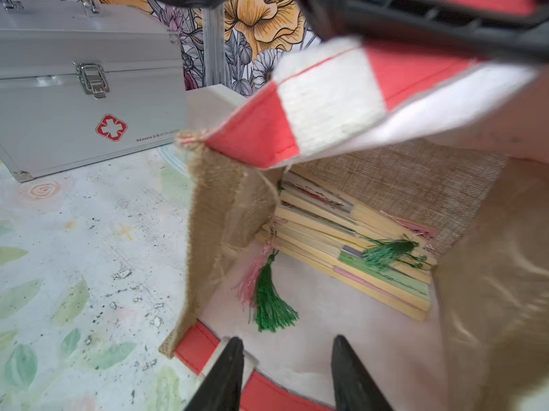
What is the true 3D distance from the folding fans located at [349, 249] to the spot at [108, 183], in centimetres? 34.6 cm.
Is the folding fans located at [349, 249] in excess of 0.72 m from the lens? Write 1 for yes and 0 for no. 0
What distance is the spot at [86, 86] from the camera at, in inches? 12.9 in.
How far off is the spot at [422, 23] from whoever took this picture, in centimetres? 7.4 cm.
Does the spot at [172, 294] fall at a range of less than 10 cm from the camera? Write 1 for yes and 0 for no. 0
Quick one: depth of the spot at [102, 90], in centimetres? 34.2 cm.
